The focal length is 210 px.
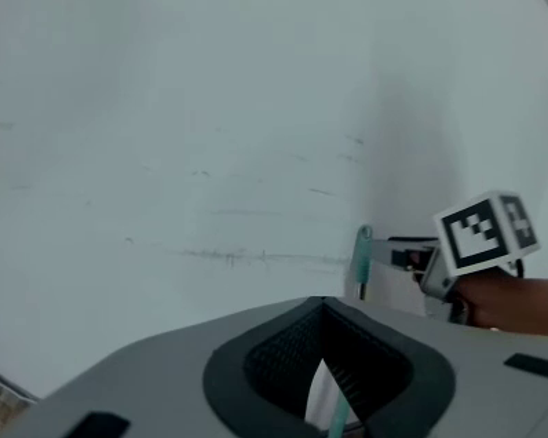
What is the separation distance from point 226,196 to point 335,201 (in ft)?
0.535

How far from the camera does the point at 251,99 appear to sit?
0.828 feet

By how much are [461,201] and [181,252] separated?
559 millimetres

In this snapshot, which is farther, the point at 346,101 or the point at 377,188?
the point at 377,188

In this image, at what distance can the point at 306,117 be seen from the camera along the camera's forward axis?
26.7cm

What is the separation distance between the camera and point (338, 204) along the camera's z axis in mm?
315

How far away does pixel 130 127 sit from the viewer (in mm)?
247

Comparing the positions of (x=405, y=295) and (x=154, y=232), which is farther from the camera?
(x=405, y=295)

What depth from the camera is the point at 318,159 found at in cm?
28.9

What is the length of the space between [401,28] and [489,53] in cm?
28.8

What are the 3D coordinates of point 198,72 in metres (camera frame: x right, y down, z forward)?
(-0.106, -0.186, 0.233)

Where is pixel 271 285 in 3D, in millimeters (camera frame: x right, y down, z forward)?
(-5, 112, 347)

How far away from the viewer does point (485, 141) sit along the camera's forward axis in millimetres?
300

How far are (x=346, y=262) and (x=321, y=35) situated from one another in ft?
1.212

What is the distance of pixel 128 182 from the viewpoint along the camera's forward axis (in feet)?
0.890

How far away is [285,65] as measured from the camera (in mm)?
239

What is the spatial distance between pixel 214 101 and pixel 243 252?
0.218 meters

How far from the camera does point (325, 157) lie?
0.948 ft

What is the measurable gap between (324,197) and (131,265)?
1.057 feet

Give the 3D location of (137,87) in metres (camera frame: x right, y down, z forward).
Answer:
(-0.190, -0.166, 0.229)

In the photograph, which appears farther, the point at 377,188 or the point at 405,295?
the point at 405,295
